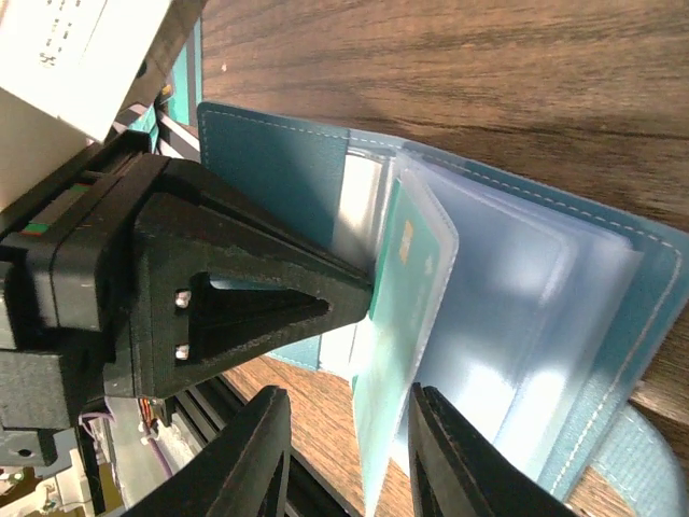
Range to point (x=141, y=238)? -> Roughly 10.4 centimeters.
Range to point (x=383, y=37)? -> Roughly 13.4 centimeters.
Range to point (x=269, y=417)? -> Roughly 7.8 centimeters.
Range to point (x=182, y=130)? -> Roughly 26.8 centimeters.
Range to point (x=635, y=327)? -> Roughly 9.1 centimeters.
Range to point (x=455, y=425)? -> Roughly 7.2 centimeters.
